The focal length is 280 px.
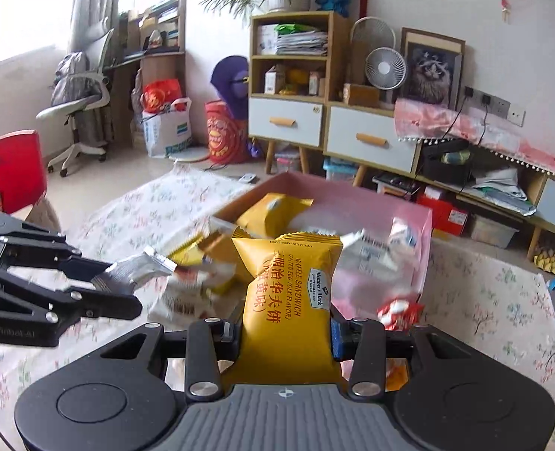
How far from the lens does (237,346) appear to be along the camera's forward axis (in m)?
0.09

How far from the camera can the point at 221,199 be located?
0.47 meters

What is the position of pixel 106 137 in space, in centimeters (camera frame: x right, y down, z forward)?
(-148.7, -78.1, 200.6)

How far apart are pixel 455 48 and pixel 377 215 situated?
1039 mm

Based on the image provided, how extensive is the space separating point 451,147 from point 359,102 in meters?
0.39

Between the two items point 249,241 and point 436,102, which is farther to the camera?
point 436,102

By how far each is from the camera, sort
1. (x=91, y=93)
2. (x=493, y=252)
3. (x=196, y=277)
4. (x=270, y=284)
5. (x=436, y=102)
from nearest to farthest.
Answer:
(x=270, y=284), (x=196, y=277), (x=493, y=252), (x=436, y=102), (x=91, y=93)

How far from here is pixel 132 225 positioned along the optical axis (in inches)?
15.88

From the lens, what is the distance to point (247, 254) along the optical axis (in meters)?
0.14

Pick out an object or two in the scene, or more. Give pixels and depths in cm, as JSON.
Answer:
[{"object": "pink box", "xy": [379, 209], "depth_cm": 40.8}]

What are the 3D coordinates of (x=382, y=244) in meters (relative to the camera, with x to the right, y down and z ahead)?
(0.113, 0.020, 0.284)

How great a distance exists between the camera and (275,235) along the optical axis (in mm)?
335

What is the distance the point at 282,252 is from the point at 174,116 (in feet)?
5.58

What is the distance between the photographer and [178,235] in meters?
0.38

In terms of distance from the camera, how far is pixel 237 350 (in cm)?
9.2

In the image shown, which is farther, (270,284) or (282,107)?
(282,107)

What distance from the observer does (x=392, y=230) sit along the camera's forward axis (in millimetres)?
366

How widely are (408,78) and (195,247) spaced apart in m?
1.18
